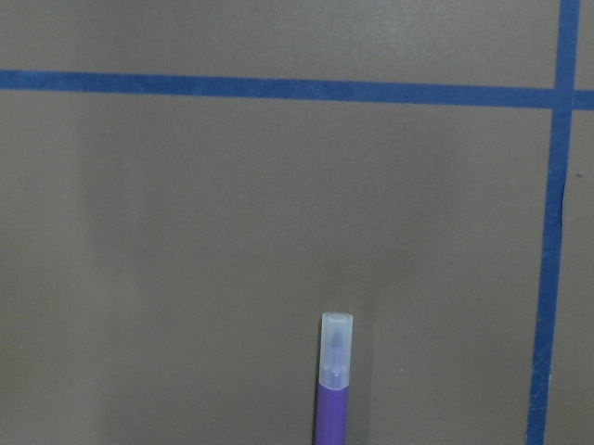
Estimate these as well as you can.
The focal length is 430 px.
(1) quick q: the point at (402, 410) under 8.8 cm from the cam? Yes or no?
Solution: No
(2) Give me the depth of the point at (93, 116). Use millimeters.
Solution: 203 mm
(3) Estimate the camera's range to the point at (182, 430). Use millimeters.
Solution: 214 mm
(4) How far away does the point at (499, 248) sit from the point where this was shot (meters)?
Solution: 0.206 m
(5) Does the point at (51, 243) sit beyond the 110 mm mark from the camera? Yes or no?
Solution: Yes
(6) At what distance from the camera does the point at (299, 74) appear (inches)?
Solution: 7.9 in
